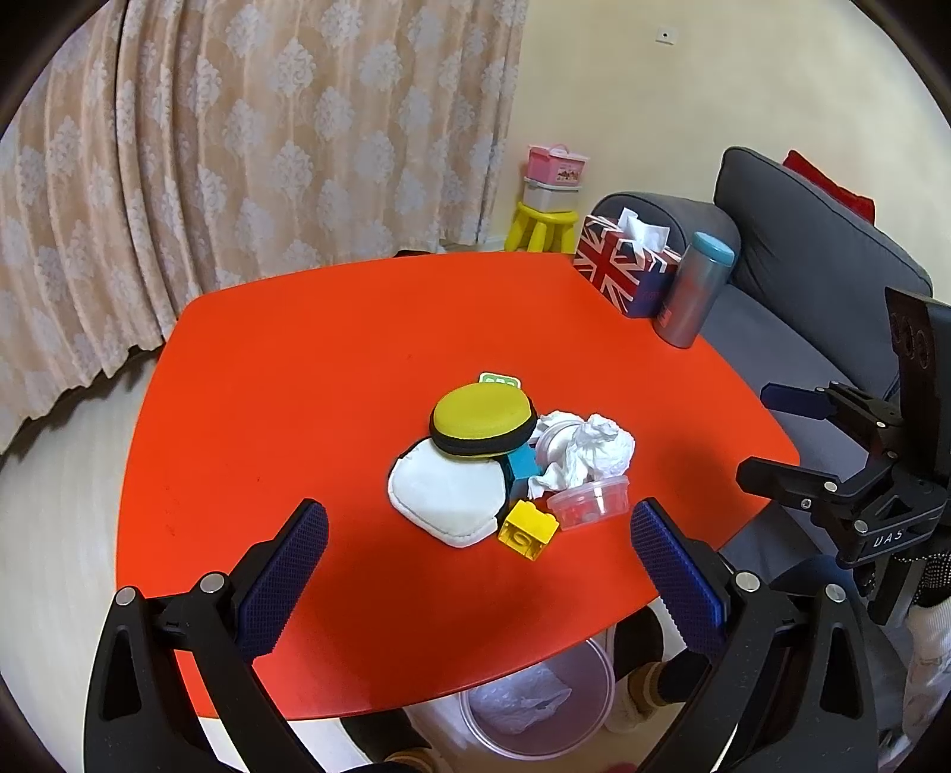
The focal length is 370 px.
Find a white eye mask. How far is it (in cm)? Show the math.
Pixel: (453, 497)
Edge pixels: (389, 475), (499, 512)
Apparent size = sqrt((499 - 389)^2 + (512 - 475)^2) = 116 px
True size: about 8.1 cm
Depth = focal length * true size / apparent size = 370 * 8.1 / 116 = 25.8 cm
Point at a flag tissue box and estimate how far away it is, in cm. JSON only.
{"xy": [625, 258], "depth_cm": 46.1}
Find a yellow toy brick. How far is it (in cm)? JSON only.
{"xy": [526, 530], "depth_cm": 22.1}
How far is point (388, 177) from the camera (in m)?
1.008
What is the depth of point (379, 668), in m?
0.172
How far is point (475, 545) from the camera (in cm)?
24.0
